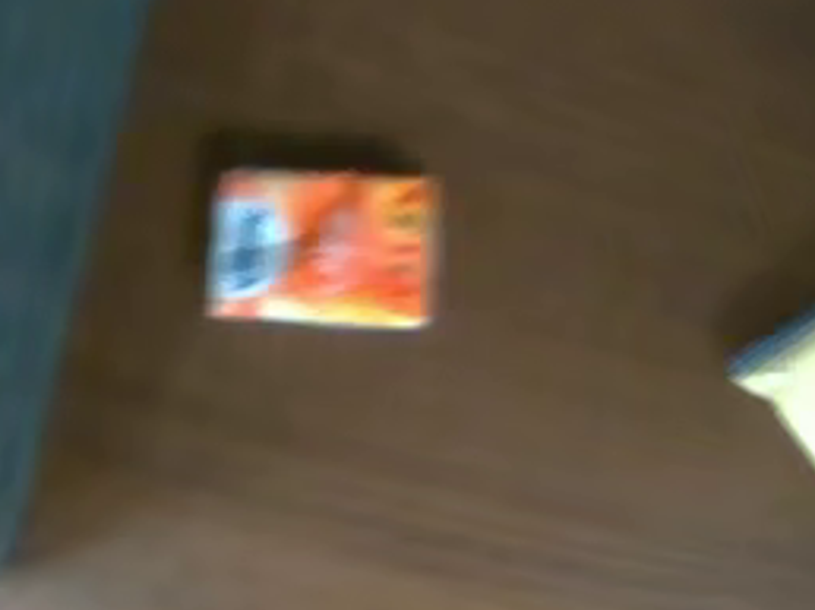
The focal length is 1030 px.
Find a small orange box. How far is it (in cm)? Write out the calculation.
Pixel: (320, 235)
Edges: (214, 242), (435, 255)
Size in the image = sqrt((435 - 214)**2 + (255 - 242)**2) = 221 px
True size ~ 7.8 cm
Depth = focal length * true size / size in the image = 1030 * 7.8 / 221 = 36.4 cm
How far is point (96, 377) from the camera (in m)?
0.386
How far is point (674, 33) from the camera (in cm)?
38.9
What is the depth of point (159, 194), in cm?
38.4
